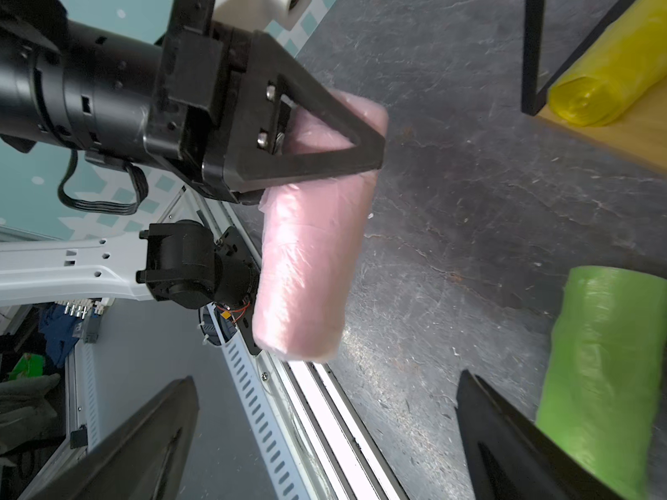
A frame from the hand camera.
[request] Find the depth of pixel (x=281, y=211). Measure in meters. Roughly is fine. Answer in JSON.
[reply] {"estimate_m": 0.14}
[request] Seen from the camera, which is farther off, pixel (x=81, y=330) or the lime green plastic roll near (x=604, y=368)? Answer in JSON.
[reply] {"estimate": "pixel (x=81, y=330)"}
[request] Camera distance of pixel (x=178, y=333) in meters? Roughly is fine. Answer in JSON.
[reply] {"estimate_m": 0.48}
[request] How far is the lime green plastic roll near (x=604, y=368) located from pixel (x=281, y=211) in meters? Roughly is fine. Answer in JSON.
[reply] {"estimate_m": 0.23}
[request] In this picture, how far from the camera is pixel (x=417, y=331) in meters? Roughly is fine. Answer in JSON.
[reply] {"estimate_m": 0.29}
